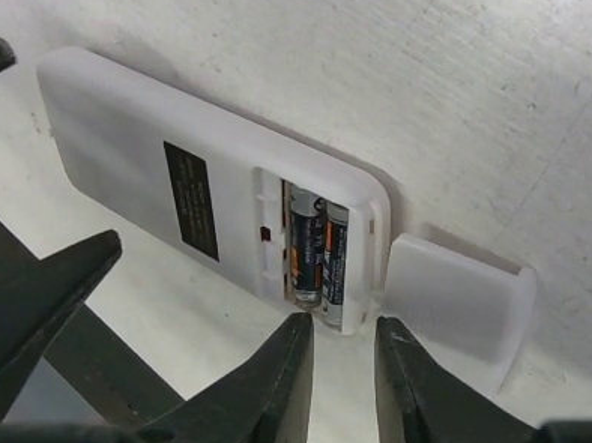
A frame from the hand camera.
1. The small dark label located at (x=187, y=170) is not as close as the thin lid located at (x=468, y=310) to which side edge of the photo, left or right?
Right.
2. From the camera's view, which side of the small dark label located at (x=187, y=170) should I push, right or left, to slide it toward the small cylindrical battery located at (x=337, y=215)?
Left.
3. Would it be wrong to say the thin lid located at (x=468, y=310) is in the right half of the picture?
No.
